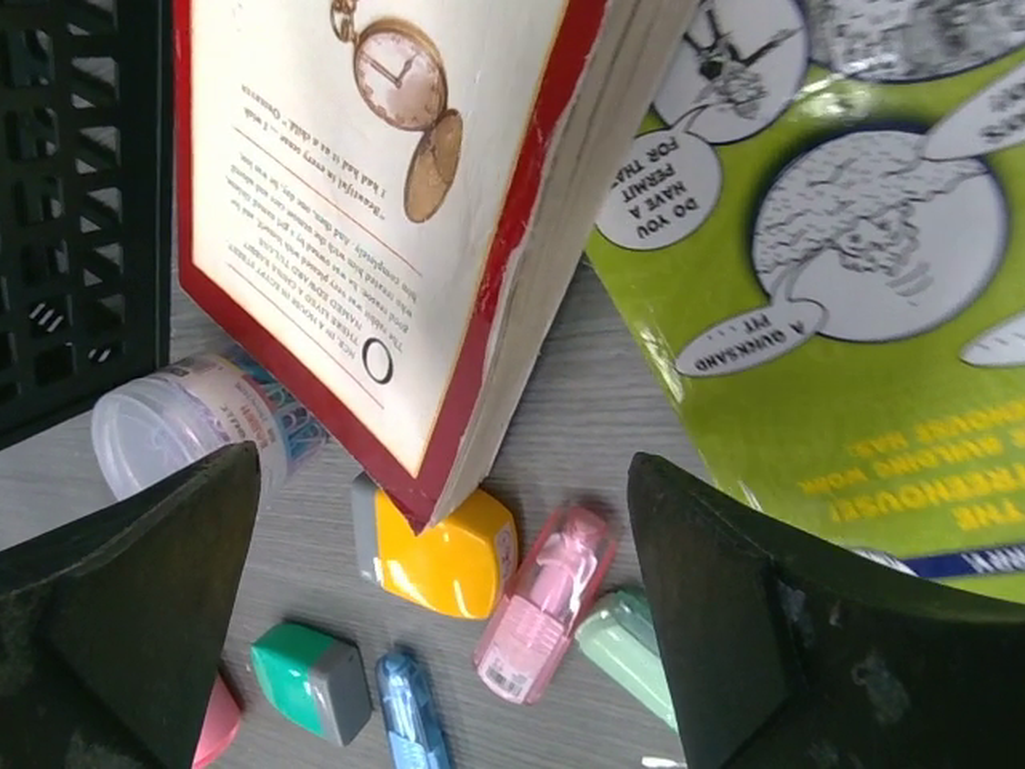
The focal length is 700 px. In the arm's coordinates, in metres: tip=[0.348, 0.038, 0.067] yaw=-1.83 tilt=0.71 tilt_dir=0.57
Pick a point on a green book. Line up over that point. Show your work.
Green book: at (923, 289)
Going straight down, the gripper lands at: (503, 413)
Offset right in the picture: about 0.079 m
Offset up in the picture: about 0.045 m
Picture right, in the arm's axes = (cos(yaw), sin(yaw)) = (cos(-1.83), sin(-1.83)) = (-0.256, -0.967)
Picture up, in the arm's axes = (-sin(yaw), cos(yaw)) = (0.967, -0.256)
Move = offset right * picture right + offset up * picture up = 0.079 * (-0.256, -0.967) + 0.045 * (0.967, -0.256) = (0.023, -0.088) m
Goal = tip + move = (0.348, 0.038) + (0.023, -0.088) = (0.371, -0.050) m
Distance to move = sqrt(0.023^2 + (-0.088)^2) = 0.091 m
Lined up before the move (within 0.02 m)? 0.091 >= 0.02, so no
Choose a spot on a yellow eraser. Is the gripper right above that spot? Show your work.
Yellow eraser: at (450, 553)
Going straight down, the gripper lands at: (503, 413)
Offset right in the picture: about -0.020 m
Offset up in the picture: about -0.057 m
Picture right, in the arm's axes = (cos(yaw), sin(yaw)) = (cos(-1.83), sin(-1.83)) = (-0.256, -0.967)
Picture up, in the arm's axes = (-sin(yaw), cos(yaw)) = (0.967, -0.256)
Move = offset right * picture right + offset up * picture up = -0.020 * (-0.256, -0.967) + (-0.057) * (0.967, -0.256) = (-0.050, 0.034) m
Goal = tip + move = (0.348, 0.038) + (-0.050, 0.034) = (0.298, 0.072) m
Distance to move = sqrt((-0.050)^2 + 0.034^2) = 0.060 m
Lined up (within 0.02 m)? 0.060 >= 0.02, so no
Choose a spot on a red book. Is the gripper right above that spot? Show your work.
Red book: at (410, 209)
Going straight down, the gripper lands at: (503, 413)
Offset right in the picture: about -0.018 m
Offset up in the picture: about 0.050 m
Picture right, in the arm's axes = (cos(yaw), sin(yaw)) = (cos(-1.83), sin(-1.83)) = (-0.256, -0.967)
Picture up, in the arm's axes = (-sin(yaw), cos(yaw)) = (0.967, -0.256)
Move = offset right * picture right + offset up * picture up = -0.018 * (-0.256, -0.967) + 0.050 * (0.967, -0.256) = (0.053, 0.005) m
Goal = tip + move = (0.348, 0.038) + (0.053, 0.005) = (0.401, 0.043) m
Distance to move = sqrt(0.053^2 + 0.005^2) = 0.053 m
Lined up (within 0.02 m)? 0.053 >= 0.02, so no
